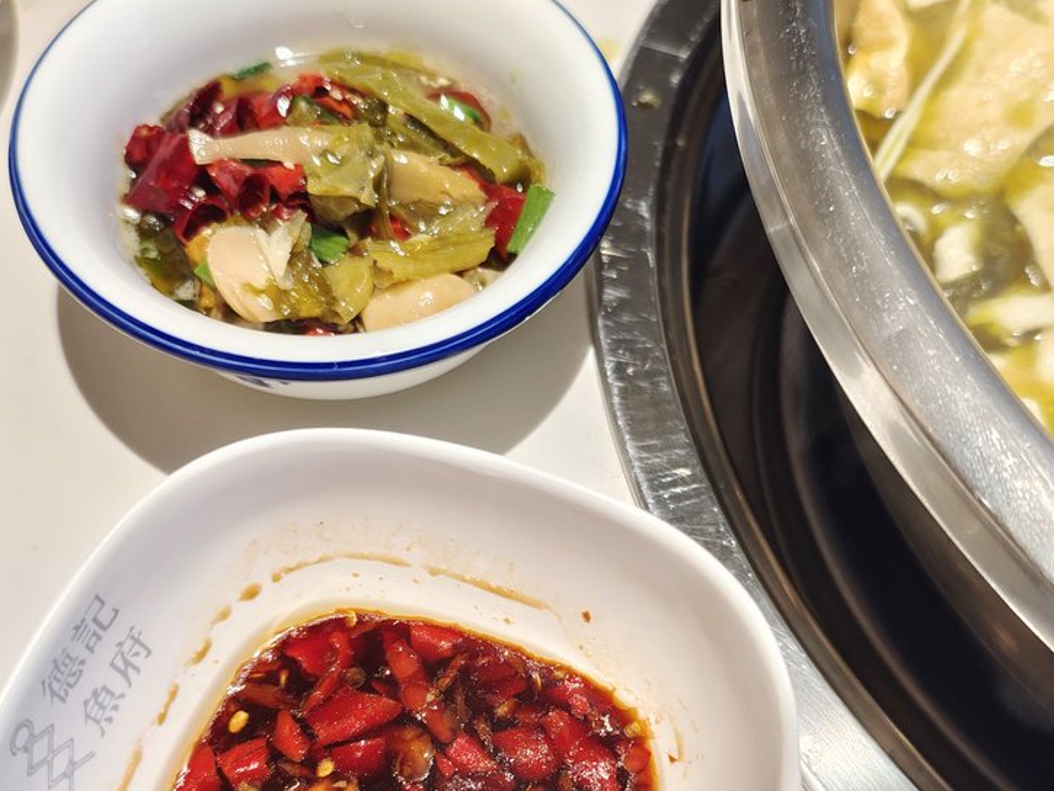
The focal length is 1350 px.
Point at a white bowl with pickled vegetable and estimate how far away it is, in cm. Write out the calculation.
Position in the image: (319, 156)
Edge pixels: (10, 166), (623, 144)
Size in the image = sqrt((623 - 10)**2 + (166 - 144)**2) = 613 px
True size ~ 11.4 cm
Depth = focal length * true size / size in the image = 1350 * 11.4 / 613 = 25.1 cm
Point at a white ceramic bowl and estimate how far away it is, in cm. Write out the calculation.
Position in the image: (309, 16)
Edge pixels: (10, 142), (623, 115)
Size in the image = sqrt((623 - 10)**2 + (142 - 115)**2) = 614 px
True size ~ 11.4 cm
Depth = focal length * true size / size in the image = 1350 * 11.4 / 614 = 25.1 cm
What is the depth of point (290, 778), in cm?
21.3
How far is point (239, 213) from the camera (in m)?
0.251
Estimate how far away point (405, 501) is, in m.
0.222
